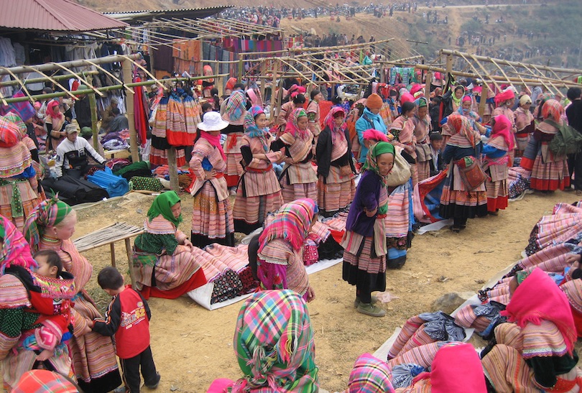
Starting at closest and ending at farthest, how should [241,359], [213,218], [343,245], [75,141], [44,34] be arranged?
[241,359], [343,245], [213,218], [75,141], [44,34]

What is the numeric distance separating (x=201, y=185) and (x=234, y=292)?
4.46ft

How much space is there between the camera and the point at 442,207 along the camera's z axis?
7.32 metres

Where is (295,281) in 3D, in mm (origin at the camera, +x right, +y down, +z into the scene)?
(35, 645, 3898)

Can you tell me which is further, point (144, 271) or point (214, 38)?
point (214, 38)

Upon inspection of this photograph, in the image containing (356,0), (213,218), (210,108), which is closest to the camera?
(213,218)

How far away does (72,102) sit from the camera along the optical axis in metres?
11.7

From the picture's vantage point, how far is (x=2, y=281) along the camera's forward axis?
296 cm

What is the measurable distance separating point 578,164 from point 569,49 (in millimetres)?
44005

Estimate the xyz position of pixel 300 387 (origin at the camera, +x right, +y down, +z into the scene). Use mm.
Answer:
(48, 945, 2557)

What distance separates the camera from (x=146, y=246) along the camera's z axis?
5.13 m

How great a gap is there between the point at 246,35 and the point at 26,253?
661 inches

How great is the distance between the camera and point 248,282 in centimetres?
558

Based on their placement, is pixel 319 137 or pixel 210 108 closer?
pixel 319 137

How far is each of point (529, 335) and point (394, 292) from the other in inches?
118

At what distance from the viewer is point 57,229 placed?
3707mm

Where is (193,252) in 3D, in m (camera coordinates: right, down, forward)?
(-1.11, 0.64, 5.92)

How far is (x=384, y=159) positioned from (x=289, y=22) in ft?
117

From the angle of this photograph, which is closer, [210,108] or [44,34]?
[210,108]

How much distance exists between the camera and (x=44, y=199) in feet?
19.6

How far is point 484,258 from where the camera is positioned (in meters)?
6.57

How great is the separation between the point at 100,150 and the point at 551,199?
7784mm

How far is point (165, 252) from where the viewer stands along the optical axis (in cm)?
518
